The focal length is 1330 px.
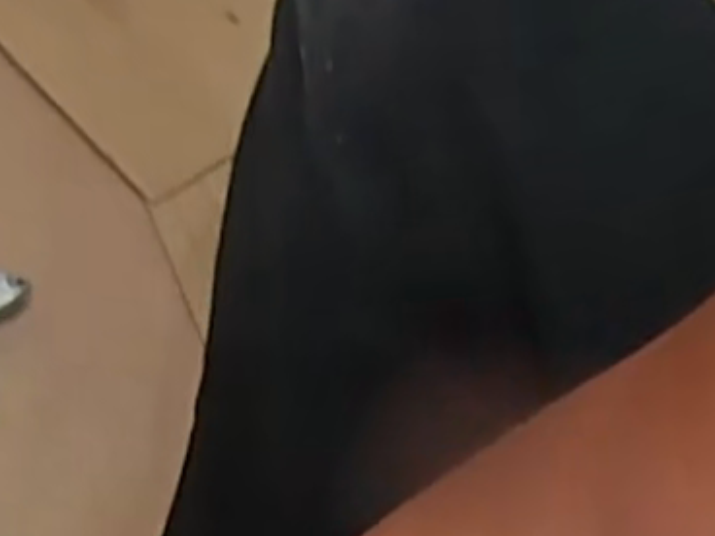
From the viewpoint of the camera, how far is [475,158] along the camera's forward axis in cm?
47.0

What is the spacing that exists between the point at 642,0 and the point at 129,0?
17.94 inches

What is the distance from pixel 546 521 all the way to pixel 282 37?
21.9 cm

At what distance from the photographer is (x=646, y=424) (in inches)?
11.22

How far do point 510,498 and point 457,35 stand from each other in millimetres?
201

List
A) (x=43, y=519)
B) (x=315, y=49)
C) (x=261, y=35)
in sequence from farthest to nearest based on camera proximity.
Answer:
(x=261, y=35)
(x=43, y=519)
(x=315, y=49)

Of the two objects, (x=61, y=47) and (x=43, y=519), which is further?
(x=61, y=47)

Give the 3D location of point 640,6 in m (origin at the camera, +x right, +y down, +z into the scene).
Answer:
(0.096, -0.089, 0.462)

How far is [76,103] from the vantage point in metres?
0.81

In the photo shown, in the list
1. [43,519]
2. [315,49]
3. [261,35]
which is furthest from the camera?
[261,35]

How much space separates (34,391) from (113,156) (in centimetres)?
16.7

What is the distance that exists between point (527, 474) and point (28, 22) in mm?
625

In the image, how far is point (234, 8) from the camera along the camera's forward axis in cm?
81.0

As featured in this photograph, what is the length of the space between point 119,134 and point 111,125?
1.8 centimetres

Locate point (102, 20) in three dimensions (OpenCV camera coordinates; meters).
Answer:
(-0.162, -0.157, 0.838)

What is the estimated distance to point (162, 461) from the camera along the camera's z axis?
2.138 ft

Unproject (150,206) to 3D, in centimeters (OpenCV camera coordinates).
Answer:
(-11.7, -3.5, 75.1)

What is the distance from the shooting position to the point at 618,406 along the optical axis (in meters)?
0.30

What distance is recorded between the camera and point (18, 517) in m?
0.63

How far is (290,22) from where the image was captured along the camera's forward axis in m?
0.45

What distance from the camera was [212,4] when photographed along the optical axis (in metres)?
0.82

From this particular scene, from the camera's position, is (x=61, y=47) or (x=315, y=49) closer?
(x=315, y=49)
